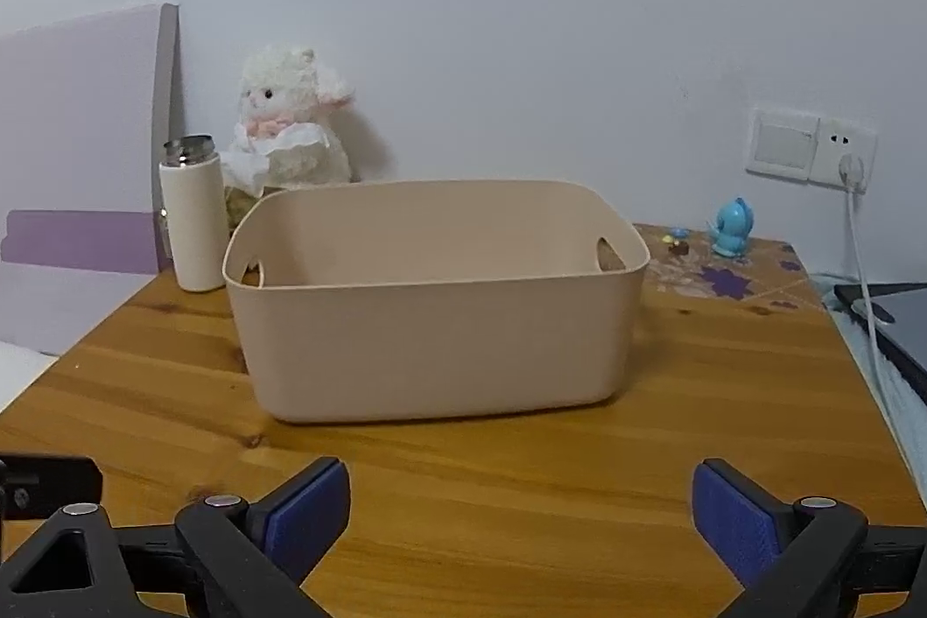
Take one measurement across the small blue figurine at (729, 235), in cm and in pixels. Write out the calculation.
Actual size ≈ 7.3 cm
Opposite edges: (724, 256), (740, 198)
Size in pixels = √((740 − 724)² + (256 − 198)²) = 60 px
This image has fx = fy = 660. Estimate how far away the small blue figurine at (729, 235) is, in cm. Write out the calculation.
Depth = focal length × actual size / size in pixels = 660 × 7.3 / 60 = 80.3 cm
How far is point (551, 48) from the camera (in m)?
0.752
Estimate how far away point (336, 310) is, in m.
0.394
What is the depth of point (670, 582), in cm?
35.1
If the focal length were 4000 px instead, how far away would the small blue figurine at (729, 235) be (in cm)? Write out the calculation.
Depth = focal length × actual size / size in pixels = 4000 × 7.3 / 60 = 486.7 cm
